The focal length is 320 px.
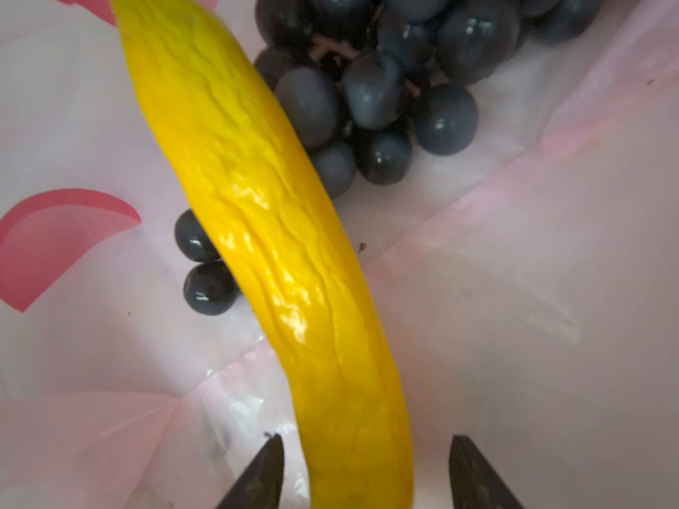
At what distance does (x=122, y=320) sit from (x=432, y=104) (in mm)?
141

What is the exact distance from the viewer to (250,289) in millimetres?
72

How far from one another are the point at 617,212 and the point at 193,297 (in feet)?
0.47

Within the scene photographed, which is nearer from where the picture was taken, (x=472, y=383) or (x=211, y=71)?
(x=211, y=71)

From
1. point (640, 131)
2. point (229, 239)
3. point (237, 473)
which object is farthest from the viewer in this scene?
point (237, 473)

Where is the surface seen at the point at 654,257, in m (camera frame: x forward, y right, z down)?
(0.092, 0.098, 0.001)

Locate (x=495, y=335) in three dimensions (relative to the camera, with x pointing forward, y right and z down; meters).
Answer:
(0.102, 0.053, 0.026)

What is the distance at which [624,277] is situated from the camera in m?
0.09

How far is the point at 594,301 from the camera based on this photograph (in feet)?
0.31

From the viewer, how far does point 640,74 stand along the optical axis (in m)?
0.10

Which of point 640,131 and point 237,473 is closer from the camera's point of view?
point 640,131

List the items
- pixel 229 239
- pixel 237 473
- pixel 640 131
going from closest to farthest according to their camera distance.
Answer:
pixel 229 239
pixel 640 131
pixel 237 473

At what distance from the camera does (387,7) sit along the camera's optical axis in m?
0.09

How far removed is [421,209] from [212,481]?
0.12m

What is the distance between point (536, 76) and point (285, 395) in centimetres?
13.5

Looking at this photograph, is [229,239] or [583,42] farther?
[583,42]

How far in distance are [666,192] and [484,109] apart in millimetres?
60

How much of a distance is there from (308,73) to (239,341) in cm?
9.0

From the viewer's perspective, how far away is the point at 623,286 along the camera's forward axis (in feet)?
0.31

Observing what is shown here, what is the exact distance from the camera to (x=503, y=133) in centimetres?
10.5

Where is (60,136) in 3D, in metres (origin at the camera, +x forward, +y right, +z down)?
(0.153, -0.119, -0.047)

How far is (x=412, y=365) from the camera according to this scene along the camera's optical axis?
0.11 m

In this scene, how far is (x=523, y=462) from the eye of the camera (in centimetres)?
9.7
